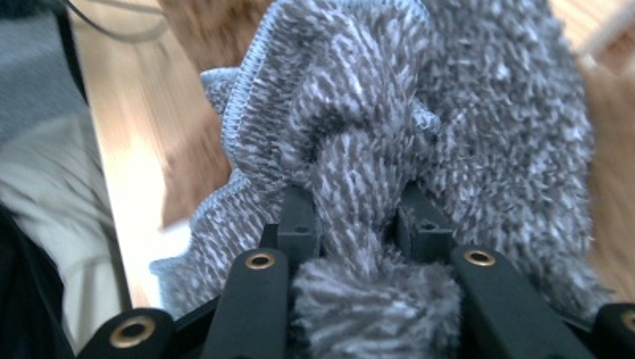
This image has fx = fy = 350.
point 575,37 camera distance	28.6 centimeters
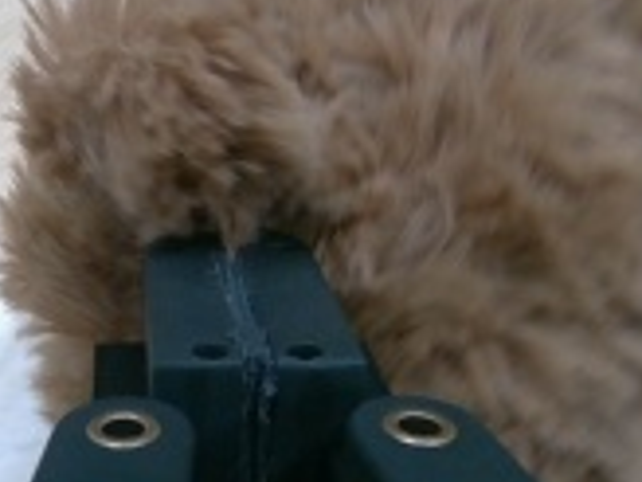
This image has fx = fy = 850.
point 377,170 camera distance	11.6 centimeters
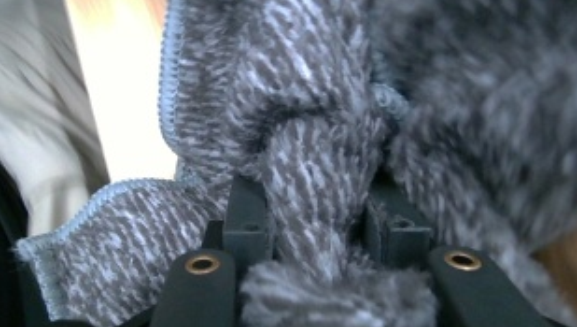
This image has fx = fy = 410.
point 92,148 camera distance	24.9 centimeters
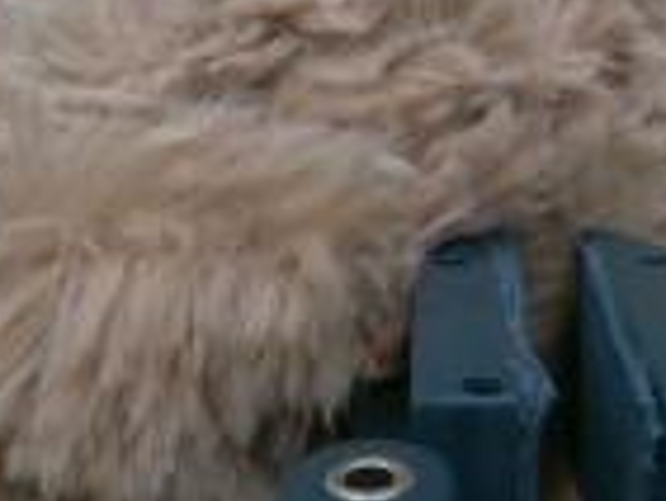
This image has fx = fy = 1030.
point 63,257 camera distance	9.6 centimeters
